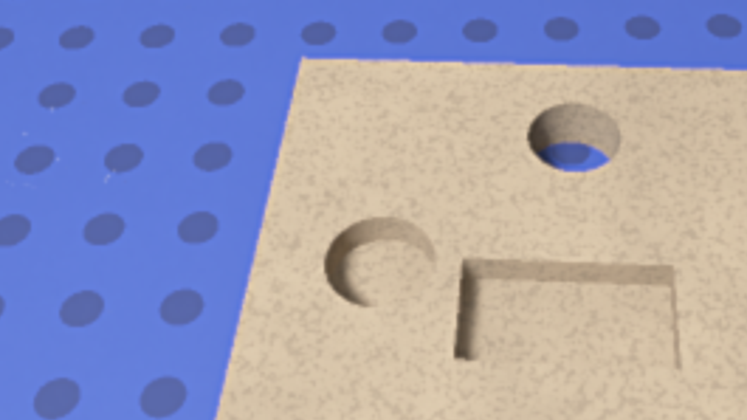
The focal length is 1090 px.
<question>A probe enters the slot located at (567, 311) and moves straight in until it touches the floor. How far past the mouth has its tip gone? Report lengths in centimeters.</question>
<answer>1.2</answer>
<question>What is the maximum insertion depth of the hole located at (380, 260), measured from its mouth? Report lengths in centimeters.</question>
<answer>1.3</answer>
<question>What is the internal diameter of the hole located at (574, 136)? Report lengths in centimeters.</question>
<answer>3.4</answer>
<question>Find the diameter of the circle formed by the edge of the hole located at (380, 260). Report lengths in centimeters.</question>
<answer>3.7</answer>
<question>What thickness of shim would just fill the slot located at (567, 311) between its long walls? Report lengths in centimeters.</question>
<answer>3.8</answer>
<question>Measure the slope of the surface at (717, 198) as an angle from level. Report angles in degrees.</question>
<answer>0</answer>
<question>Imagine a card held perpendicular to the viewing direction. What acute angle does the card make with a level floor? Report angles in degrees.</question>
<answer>39</answer>
